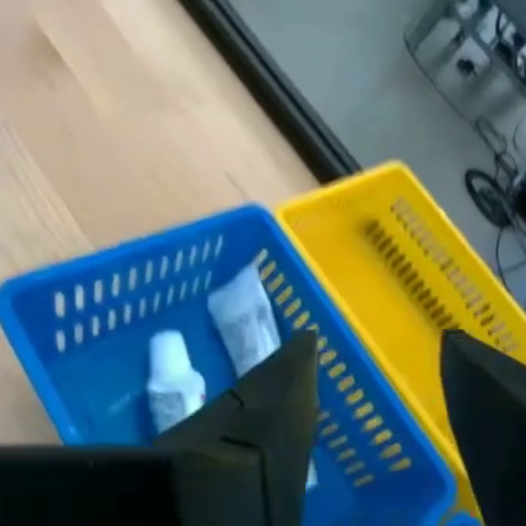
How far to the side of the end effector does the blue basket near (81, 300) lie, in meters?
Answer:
left: 0.10 m
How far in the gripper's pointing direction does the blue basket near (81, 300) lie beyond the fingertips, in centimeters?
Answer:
6 cm
